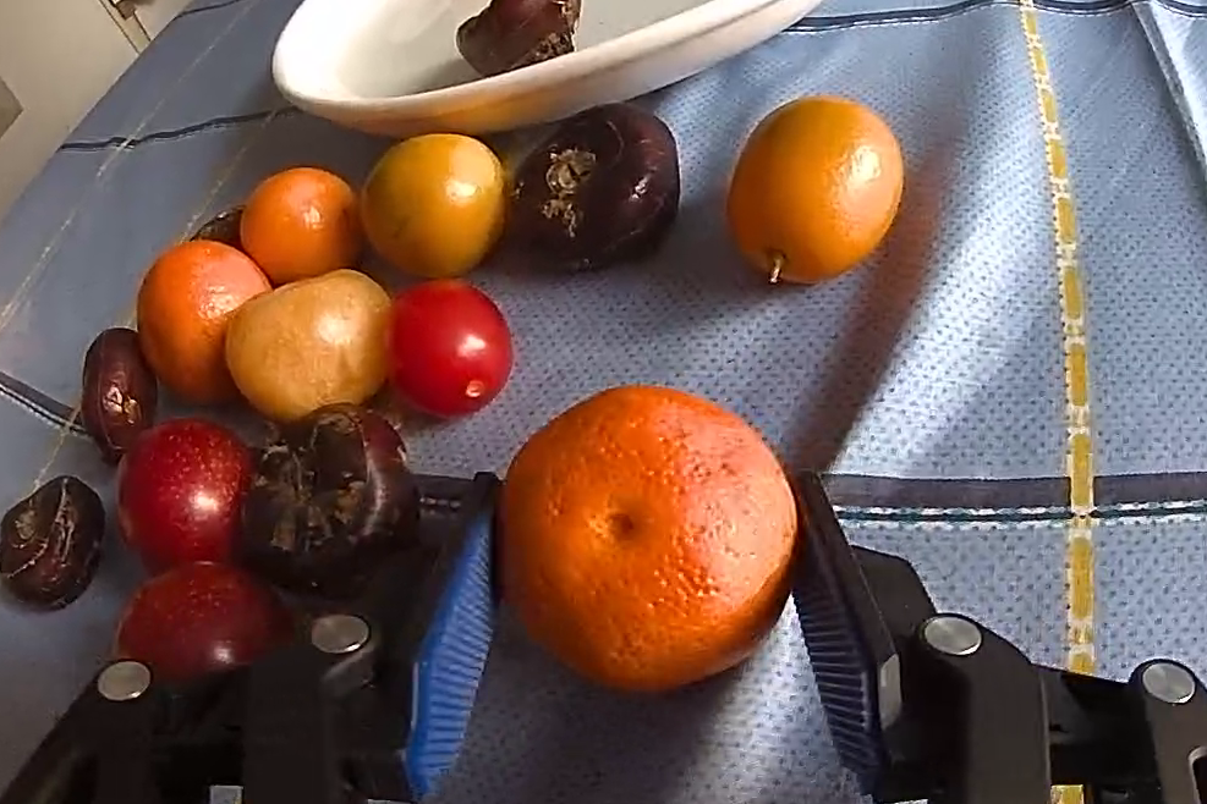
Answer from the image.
1. With two side-by-side cameras at this spot, which would have the bigger pixel offset between views: the dark purple-brown fruit @ (49, 537) or the orange @ (647, 508)?
the orange
2. When shrinking the frame from the left edge only, which survives the crop longest, the dark purple-brown fruit @ (49, 537) or the orange @ (647, 508)?
the orange
